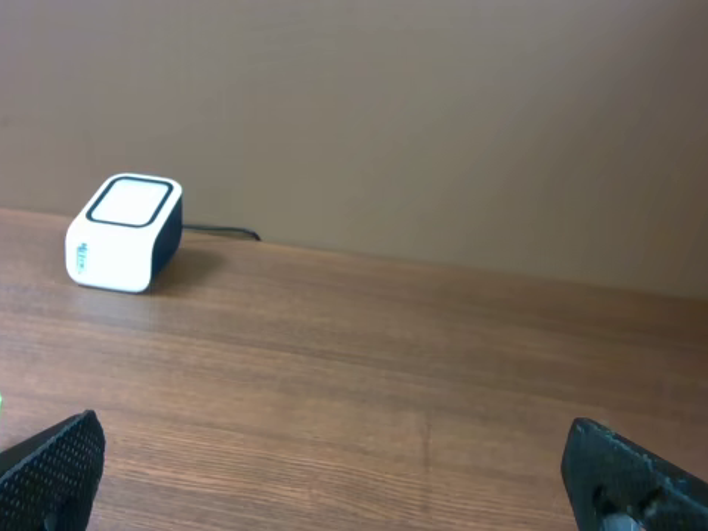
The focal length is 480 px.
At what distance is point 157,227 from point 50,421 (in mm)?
214

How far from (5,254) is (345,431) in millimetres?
438

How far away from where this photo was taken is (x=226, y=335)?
0.435 m

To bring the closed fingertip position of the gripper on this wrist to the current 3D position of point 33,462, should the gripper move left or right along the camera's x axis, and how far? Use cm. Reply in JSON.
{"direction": "left", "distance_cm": 4.5}

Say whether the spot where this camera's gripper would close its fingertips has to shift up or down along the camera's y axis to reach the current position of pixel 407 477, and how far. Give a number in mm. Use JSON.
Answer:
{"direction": "down", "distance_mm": 106}

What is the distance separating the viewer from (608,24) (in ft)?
1.680

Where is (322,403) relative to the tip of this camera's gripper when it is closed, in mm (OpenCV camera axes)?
(-21, 72, 276)

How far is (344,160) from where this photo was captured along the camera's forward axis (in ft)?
1.925

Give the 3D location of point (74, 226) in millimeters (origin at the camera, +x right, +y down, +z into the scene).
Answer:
(-279, -39, 463)

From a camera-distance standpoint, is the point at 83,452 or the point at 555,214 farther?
the point at 555,214

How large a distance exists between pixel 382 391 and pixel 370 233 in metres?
0.275

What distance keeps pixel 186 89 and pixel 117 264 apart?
231mm

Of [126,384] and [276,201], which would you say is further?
[276,201]

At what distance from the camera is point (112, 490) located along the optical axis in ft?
0.910

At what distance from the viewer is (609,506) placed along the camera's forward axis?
0.082 m

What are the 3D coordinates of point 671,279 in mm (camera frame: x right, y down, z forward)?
(413, 18, 637)

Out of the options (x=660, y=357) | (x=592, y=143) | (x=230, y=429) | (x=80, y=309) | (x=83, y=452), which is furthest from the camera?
(x=592, y=143)

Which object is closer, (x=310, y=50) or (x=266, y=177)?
(x=310, y=50)

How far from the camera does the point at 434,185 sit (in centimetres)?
59.5

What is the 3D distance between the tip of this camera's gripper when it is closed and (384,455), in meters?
0.259

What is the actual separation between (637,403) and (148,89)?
1.998 feet

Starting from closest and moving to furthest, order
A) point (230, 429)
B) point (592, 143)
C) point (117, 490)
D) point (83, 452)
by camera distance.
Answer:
point (83, 452) → point (117, 490) → point (230, 429) → point (592, 143)

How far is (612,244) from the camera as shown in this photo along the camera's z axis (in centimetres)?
61.9

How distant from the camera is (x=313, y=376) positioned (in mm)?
400

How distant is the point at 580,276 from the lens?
0.641 metres

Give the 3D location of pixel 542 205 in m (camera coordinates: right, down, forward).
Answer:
(0.232, -0.074, 0.601)

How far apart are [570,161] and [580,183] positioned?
0.032m
